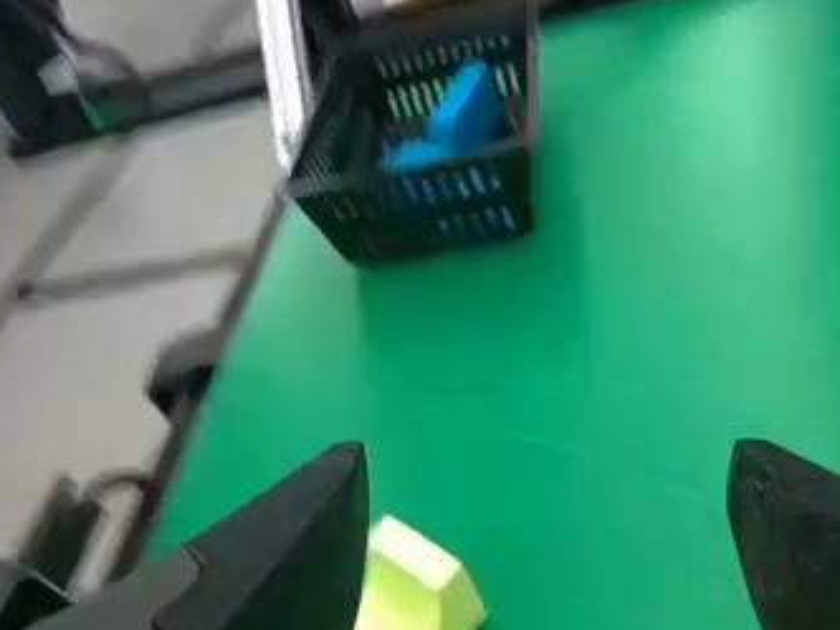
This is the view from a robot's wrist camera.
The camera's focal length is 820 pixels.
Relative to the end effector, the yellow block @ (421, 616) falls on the left.
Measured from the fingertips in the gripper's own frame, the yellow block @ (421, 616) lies 0.9 inches to the left, 3.5 inches down and 3.1 inches forward.
